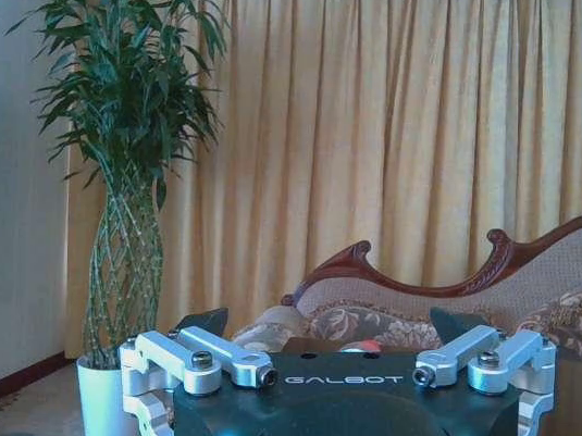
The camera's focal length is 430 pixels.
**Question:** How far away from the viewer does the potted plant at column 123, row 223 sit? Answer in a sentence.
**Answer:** Along the camera's viewing axis, the potted plant at column 123, row 223 is 1.83 meters out.

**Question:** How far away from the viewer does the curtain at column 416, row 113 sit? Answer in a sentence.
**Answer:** Along the camera's viewing axis, the curtain at column 416, row 113 is 2.34 meters out.

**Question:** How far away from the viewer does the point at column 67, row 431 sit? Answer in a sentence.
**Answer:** Along the camera's viewing axis, the point at column 67, row 431 is 1.93 meters out.

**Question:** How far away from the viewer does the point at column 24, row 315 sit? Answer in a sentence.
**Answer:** Along the camera's viewing axis, the point at column 24, row 315 is 2.39 meters out.

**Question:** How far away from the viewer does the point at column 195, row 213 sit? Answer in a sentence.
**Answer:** Along the camera's viewing axis, the point at column 195, row 213 is 2.53 meters out.

